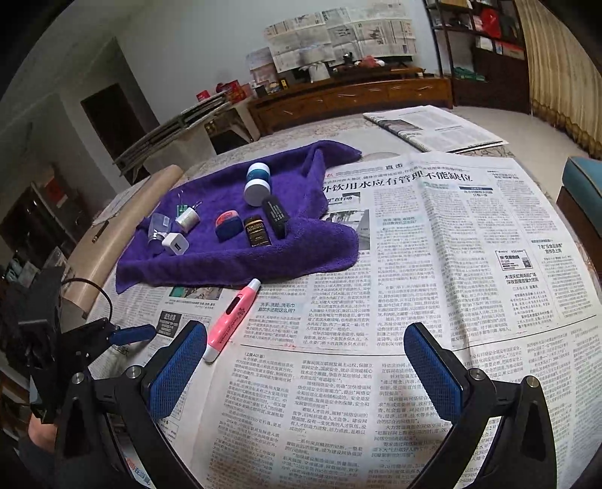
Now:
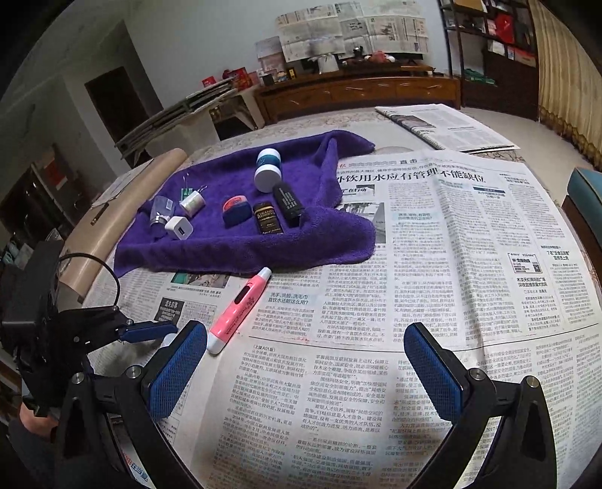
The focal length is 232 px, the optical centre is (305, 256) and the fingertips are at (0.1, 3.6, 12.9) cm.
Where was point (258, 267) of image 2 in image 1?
[248, 279]
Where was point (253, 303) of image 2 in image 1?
[244, 313]
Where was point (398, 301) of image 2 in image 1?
[381, 305]
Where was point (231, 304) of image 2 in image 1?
[223, 315]
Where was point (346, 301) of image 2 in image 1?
[331, 307]
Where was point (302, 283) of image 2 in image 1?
[289, 293]
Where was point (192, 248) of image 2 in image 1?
[187, 263]
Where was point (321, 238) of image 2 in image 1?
[304, 249]
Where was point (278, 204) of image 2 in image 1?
[267, 217]
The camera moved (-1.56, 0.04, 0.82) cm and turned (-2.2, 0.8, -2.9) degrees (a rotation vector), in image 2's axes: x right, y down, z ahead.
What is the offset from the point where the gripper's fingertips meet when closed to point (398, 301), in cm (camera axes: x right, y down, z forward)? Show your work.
Same point in image 1: (381, 305)
Lens distortion: too large to triangulate
Depth by eye ≈ 16.4 cm
Right of the camera ≈ 7.0 cm
Down from the camera ≈ 3.3 cm
From the fingertips = (right, down, depth) - fingertips = (7.0, 3.3, 16.4) - (0.1, 3.6, 12.9) = (6.9, -0.3, 3.5) cm
Between the fingers? no
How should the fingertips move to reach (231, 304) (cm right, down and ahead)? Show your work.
Same point in image 1: (223, 315)
Lens distortion: too large to triangulate
Depth by eye ≈ 18.3 cm
Right of the camera ≈ -6.1 cm
Down from the camera ≈ 4.0 cm
From the fingertips = (right, down, depth) - fingertips = (-6.1, 4.0, 18.3) - (0.1, 3.6, 12.9) = (-6.2, 0.4, 5.4) cm
Between the fingers? no
